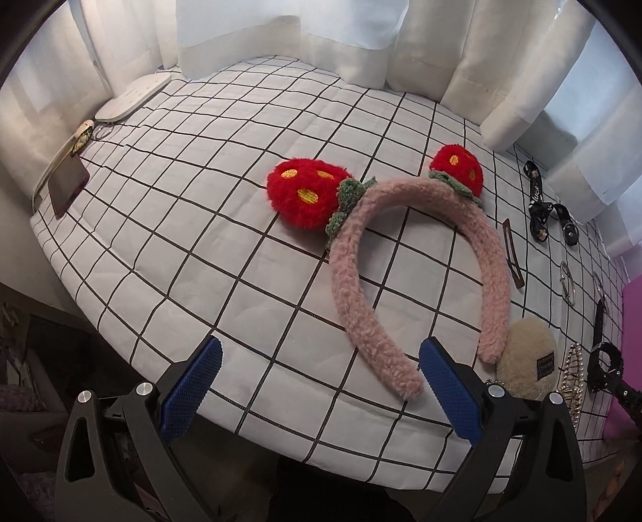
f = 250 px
Question: ok so point column 389, row 430 and point column 171, row 270, which one is further away from the camera in this shot
Answer: I'd go with point column 171, row 270.

Question: Depth to point column 413, row 255, please.
Answer: The camera is 18.0 centimetres from point column 413, row 255.

Question: What depth does the camera see point column 423, row 182 at?
Answer: Around 16.7 centimetres.

